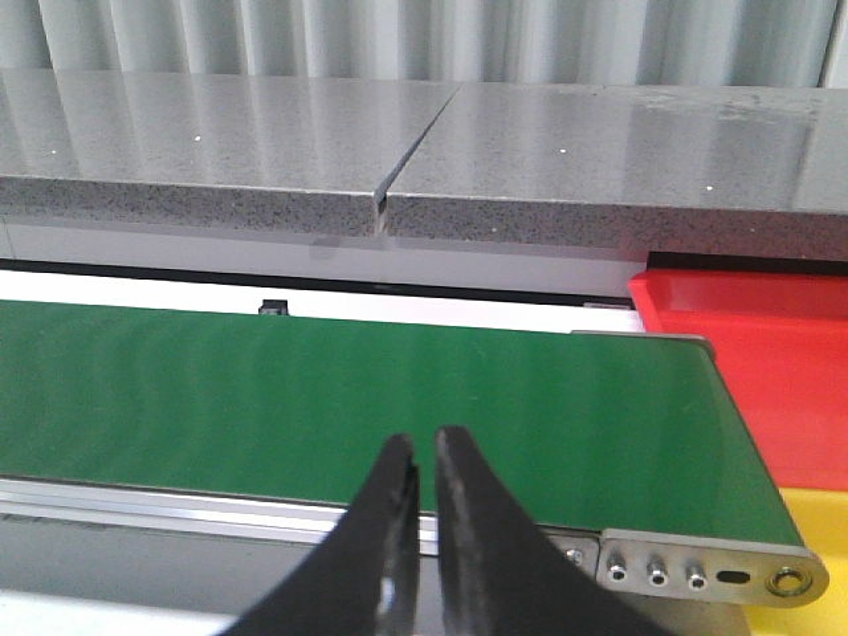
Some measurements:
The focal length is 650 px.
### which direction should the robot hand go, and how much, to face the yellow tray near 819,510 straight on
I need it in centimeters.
That's 19.0 centimeters to the right and 13.6 centimeters down.

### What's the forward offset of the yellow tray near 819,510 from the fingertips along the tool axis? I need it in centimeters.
16.8 centimeters or so.

